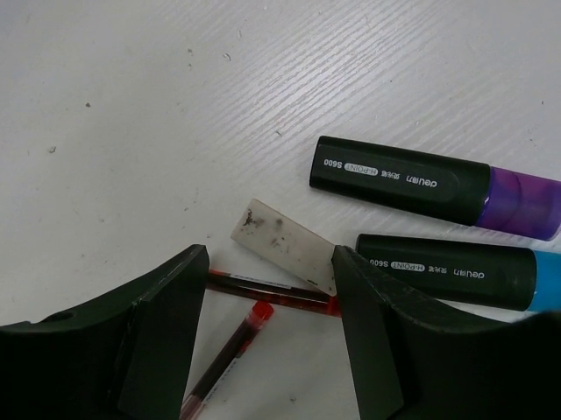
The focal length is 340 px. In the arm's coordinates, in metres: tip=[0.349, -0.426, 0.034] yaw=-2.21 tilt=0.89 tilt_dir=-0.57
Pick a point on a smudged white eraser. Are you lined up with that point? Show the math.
Smudged white eraser: at (285, 244)
Going straight down, the gripper lands at: (270, 250)
Error right in the image ≈ 0.006 m
Error up in the image ≈ 0.003 m
Image right, in the arm's axes = (cos(yaw), sin(yaw)) = (cos(-2.21), sin(-2.21)) = (-0.597, -0.803)
Image up, in the arm's axes = (-sin(yaw), cos(yaw)) = (0.803, -0.597)
Move = error right · image right + error up · image up = 0.006 · (-0.597, -0.803) + 0.003 · (0.803, -0.597) = (-0.001, -0.007) m
Goal = tip + move = (0.349, -0.426) + (-0.001, -0.007) = (0.348, -0.433) m
Distance to move = √((-0.001)² + (-0.007)²) = 0.007 m
Lined up (within 0.02 m)? 0.007 < 0.02, so yes
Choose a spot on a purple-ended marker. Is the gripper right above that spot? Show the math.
Purple-ended marker: at (412, 179)
Going straight down, the gripper lands at: (270, 250)
Error right in the image ≈ 0.060 m
Error up in the image ≈ 0.031 m
Image right, in the arm's axes = (cos(yaw), sin(yaw)) = (cos(-2.21), sin(-2.21)) = (-0.597, -0.803)
Image up, in the arm's axes = (-sin(yaw), cos(yaw)) = (0.803, -0.597)
Move = error right · image right + error up · image up = 0.060 · (-0.597, -0.803) + 0.031 · (0.803, -0.597) = (-0.011, -0.067) m
Goal = tip + move = (0.349, -0.426) + (-0.011, -0.067) = (0.338, -0.493) m
Distance to move = √((-0.011)² + (-0.067)²) = 0.068 m
Lined up (within 0.02 m)? 0.068 ≥ 0.02, so no
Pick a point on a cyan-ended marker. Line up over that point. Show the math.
Cyan-ended marker: at (447, 270)
Going straight down, the gripper lands at: (270, 250)
Error right in the image ≈ 0.075 m
Error up in the image ≈ -0.008 m
Image right, in the arm's axes = (cos(yaw), sin(yaw)) = (cos(-2.21), sin(-2.21)) = (-0.597, -0.803)
Image up, in the arm's axes = (-sin(yaw), cos(yaw)) = (0.803, -0.597)
Move = error right · image right + error up · image up = 0.075 · (-0.597, -0.803) + (-0.008) · (0.803, -0.597) = (-0.051, -0.055) m
Goal = tip + move = (0.349, -0.426) + (-0.051, -0.055) = (0.298, -0.481) m
Distance to move = √((-0.051)² + (-0.055)²) = 0.075 m
Lined up already (within 0.02 m)? 0.075 ≥ 0.02, so no
